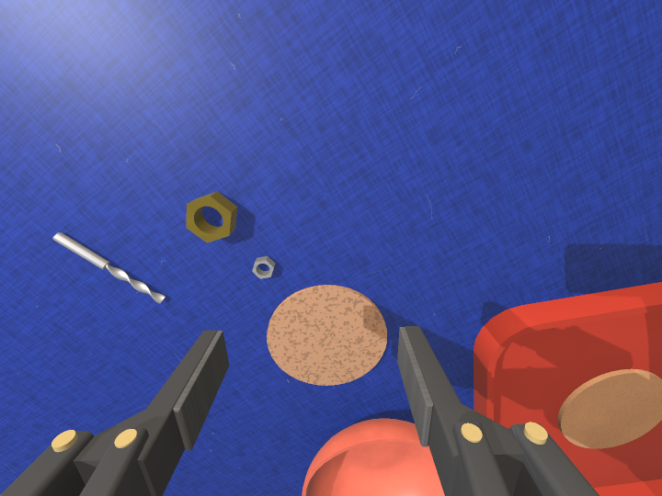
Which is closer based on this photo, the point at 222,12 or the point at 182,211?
the point at 222,12

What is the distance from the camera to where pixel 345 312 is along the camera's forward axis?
0.704 feet

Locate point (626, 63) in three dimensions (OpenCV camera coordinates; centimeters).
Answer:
(16.0, -10.0, 16.2)

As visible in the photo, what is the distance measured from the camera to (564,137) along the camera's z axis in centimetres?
17.6

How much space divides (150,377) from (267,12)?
264mm

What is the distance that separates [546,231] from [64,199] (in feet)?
1.010

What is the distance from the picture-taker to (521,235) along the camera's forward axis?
19.9 cm

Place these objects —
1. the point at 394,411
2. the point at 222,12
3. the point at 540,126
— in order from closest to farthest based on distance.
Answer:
the point at 222,12 < the point at 540,126 < the point at 394,411

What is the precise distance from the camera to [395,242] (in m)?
0.199

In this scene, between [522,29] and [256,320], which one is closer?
[522,29]

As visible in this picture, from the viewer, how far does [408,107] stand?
16.8cm

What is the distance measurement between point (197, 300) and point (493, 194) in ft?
0.694

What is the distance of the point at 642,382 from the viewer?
0.792 ft

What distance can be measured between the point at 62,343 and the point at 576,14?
38.7 cm

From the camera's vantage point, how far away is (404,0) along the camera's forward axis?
150 millimetres

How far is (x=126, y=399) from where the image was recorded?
0.248 m

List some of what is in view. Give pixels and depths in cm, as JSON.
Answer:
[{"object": "bowl", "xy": [373, 463], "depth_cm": 27.8}, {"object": "tray", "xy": [570, 365], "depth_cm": 23.8}, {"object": "coaster", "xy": [326, 335], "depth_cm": 22.2}, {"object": "nut", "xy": [263, 273], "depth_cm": 20.2}]

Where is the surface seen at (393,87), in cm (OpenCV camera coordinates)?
(3.5, -8.8, 16.5)
